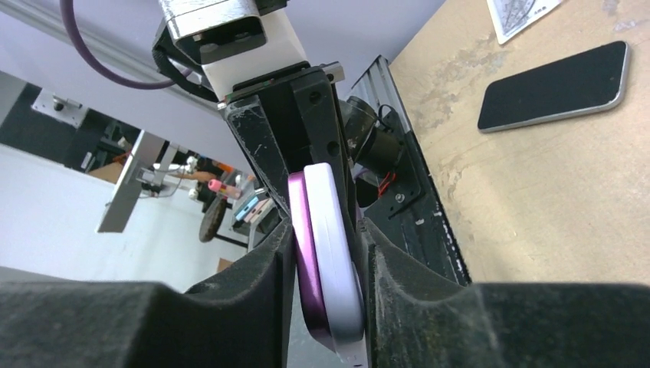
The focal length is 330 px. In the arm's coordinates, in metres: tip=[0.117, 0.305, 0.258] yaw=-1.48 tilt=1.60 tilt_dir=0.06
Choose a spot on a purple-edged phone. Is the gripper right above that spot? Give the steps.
Purple-edged phone: pixel (312, 303)
Spot straight below the gripper: (586, 328)
Gap right in the image ≈ 0.006 m, after correcting for the viewing angle (in raw pixels, the point is left of the landing spot)
Gap up in the image ≈ -0.042 m, after correcting for the viewing angle (in raw pixels, the point is above the landing spot)
Image right, in the arm's axes = (cos(yaw), sin(yaw)) = (cos(-1.48), sin(-1.48)) = (0.091, -0.996)
Image up, in the arm's axes = (-sin(yaw), cos(yaw)) = (0.996, 0.091)
Move = gap right × image right + gap up × image up = 0.006 × (0.091, -0.996) + (-0.042) × (0.996, 0.091) = (-0.041, -0.010) m
Target = tip + move = (0.117, 0.305) + (-0.041, -0.010) = (0.076, 0.295) m
Distance to move = √((-0.041)² + (-0.010)²) = 0.042 m
Lined up (within 0.02 m)? 0.042 ≥ 0.02, so no
